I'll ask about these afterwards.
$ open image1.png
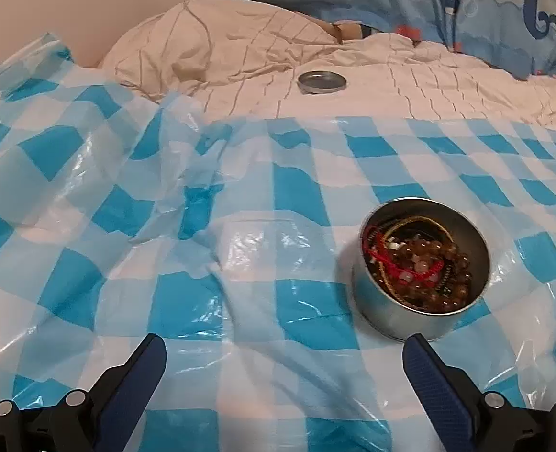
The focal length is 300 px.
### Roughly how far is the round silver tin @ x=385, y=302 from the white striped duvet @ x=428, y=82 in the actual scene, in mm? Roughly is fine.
They're about 630mm apart.

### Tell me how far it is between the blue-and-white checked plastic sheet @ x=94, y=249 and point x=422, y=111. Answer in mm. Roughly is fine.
About 550mm apart.

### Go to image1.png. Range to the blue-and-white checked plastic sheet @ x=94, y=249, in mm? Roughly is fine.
That's 222mm.

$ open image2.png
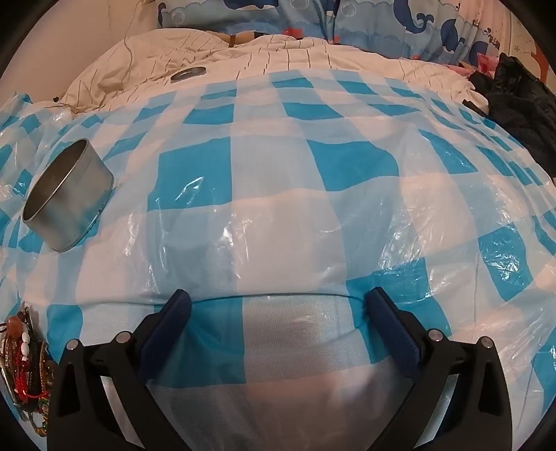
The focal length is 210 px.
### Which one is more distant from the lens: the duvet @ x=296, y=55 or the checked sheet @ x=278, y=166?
The duvet, it's more distant.

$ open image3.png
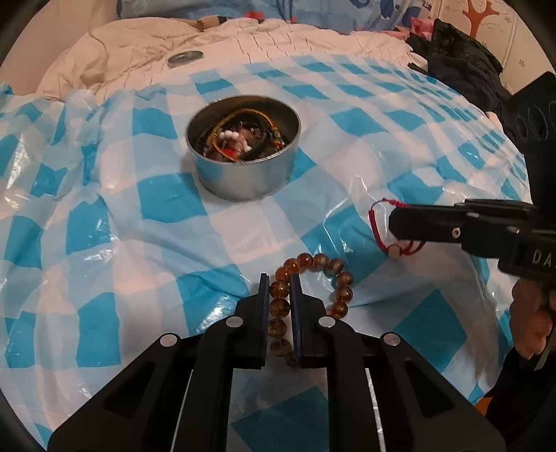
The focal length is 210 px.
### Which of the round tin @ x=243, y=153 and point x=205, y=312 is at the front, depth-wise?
The closer one is point x=205, y=312.

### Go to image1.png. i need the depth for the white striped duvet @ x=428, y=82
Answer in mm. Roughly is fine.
Approximately 570mm.

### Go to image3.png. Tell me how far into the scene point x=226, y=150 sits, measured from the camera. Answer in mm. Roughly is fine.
I'd say 177mm.

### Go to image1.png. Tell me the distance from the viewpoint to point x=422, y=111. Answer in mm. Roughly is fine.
Point x=422, y=111 sits about 475mm away.

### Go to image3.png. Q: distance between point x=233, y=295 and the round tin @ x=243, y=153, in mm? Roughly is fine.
They're about 110mm apart.

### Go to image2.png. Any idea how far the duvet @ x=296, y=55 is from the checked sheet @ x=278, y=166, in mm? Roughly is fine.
It comes to 554mm.

